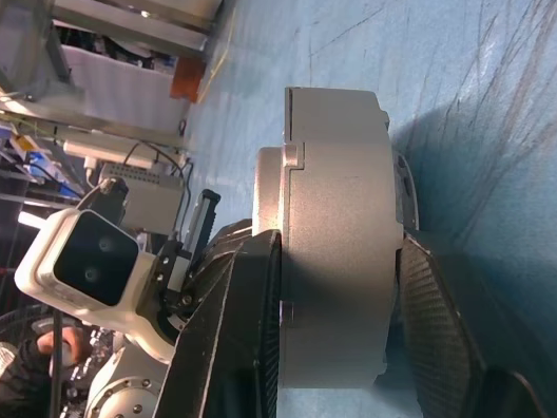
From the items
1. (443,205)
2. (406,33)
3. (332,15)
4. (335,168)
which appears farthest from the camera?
(332,15)

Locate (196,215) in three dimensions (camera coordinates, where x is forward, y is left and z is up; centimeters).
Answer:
(24.5, 4.7, -0.4)

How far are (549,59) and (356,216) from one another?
65 millimetres

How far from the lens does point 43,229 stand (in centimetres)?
21.6

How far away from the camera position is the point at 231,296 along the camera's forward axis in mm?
74

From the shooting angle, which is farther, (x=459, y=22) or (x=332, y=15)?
(x=332, y=15)

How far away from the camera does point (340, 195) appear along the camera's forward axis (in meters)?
0.094

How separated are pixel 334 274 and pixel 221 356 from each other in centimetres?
3.5

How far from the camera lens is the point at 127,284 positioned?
222mm

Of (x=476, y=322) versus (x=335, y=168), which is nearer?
(x=476, y=322)

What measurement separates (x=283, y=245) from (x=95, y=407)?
261mm

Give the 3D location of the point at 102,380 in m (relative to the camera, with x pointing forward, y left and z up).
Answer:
(0.293, 0.121, -0.118)

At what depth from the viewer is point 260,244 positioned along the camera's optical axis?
0.292 ft

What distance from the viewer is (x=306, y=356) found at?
99mm

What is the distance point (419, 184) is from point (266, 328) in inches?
3.73

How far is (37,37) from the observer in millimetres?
928

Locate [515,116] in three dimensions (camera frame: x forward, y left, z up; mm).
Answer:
(108, -63, 24)

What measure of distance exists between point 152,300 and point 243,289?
0.158 m

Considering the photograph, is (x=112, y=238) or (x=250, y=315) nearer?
(x=250, y=315)

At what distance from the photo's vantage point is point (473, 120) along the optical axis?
0.123 metres

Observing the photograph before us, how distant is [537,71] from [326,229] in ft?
0.230

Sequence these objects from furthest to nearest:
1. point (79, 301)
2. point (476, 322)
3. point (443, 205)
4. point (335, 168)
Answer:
point (79, 301) → point (443, 205) → point (335, 168) → point (476, 322)

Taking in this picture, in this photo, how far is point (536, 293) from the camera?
0.094m
